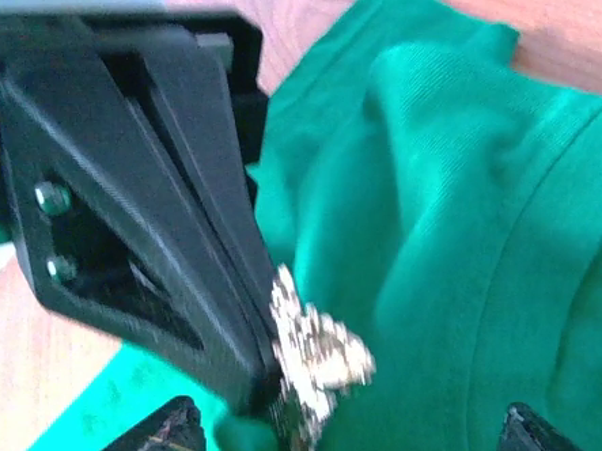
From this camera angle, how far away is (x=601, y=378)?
10.3 cm

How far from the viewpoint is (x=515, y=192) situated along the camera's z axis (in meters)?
0.132

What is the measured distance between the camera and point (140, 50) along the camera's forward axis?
0.413 feet

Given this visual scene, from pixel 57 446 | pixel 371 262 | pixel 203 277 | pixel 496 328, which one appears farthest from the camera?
pixel 57 446

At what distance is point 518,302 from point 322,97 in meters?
0.133

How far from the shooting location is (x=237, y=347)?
0.096 metres

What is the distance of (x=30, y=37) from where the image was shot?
0.121 meters

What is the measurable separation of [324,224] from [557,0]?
10.5 centimetres

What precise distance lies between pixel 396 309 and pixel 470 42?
10.1 cm

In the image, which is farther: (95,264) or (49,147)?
(95,264)

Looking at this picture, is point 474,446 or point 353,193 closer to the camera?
point 474,446

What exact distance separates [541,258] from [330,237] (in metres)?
0.065

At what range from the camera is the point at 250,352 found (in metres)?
0.096

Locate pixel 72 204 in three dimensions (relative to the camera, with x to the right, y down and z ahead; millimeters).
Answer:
(-49, -5, 119)

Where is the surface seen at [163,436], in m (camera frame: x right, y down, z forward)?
(-0.019, 0.030, 0.075)

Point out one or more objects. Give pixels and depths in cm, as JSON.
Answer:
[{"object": "brooch", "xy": [313, 356], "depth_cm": 8.3}]

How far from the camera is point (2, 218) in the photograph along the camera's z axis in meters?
0.135

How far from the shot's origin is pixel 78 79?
113mm
